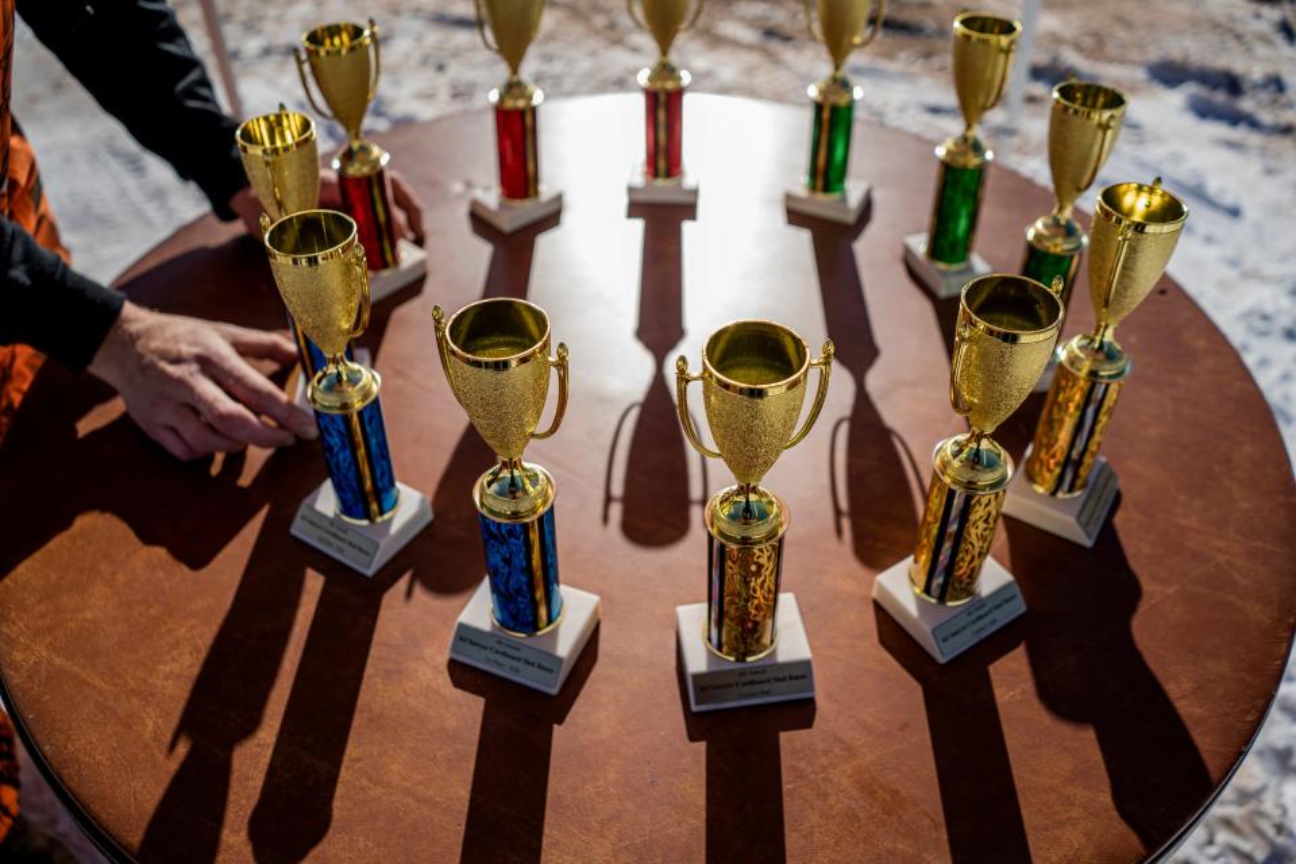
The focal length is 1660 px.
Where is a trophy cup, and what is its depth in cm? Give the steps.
Location: (513, 496)
Endpoints: (494, 301), (535, 687)
Apparent span = √((535 - 494)² + (687 - 301)²) = 388 px
Actual span ≈ 24.9 cm
Distance from the camera = focal length × actual span / apparent span = 1660 × 24.9 / 388 = 106.5 cm
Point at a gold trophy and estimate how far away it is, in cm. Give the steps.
Location: (974, 466)
Endpoints: (933, 655), (1017, 277)
Apparent span = √((1017 - 933)² + (655 - 277)²) = 387 px
Actual span ≈ 25.3 cm
Distance from the camera = focal length × actual span / apparent span = 1660 × 25.3 / 387 = 108.5 cm
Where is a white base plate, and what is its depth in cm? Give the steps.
Location: (524, 650)
Endpoints: (450, 645), (593, 633)
Apparent span = √((593 - 450)² + (645 - 633)²) = 144 px
Actual span ≈ 9.6 cm
Distance from the camera = focal length × actual span / apparent span = 1660 × 9.6 / 144 = 110.7 cm
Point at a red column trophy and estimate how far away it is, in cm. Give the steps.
Location: (358, 157)
Endpoints: (328, 24), (396, 289)
Apparent span = √((396 - 328)² + (289 - 24)²) = 274 px
Actual span ≈ 23.3 cm
Distance from the camera = focal length × actual span / apparent span = 1660 × 23.3 / 274 = 141.2 cm
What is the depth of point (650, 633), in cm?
114.4
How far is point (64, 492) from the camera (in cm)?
125.4
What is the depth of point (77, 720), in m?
1.08
